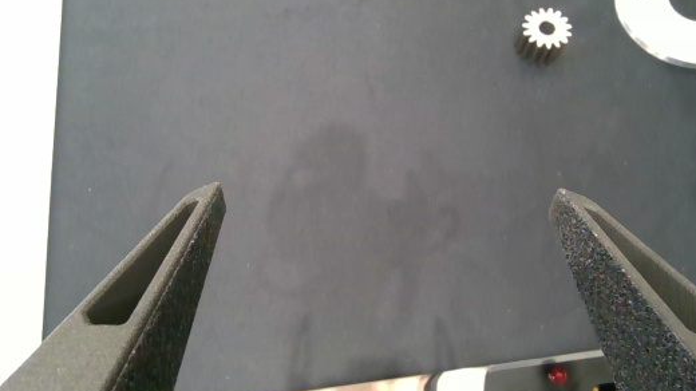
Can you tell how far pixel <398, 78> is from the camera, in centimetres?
40.8 centimetres.
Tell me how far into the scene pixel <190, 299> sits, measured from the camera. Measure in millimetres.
99 millimetres.
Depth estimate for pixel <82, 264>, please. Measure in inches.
14.2 inches.
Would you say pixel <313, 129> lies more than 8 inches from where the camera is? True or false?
True.
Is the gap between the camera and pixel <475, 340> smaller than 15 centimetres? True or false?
False.
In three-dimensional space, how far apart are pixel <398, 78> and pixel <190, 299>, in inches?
13.7 inches.
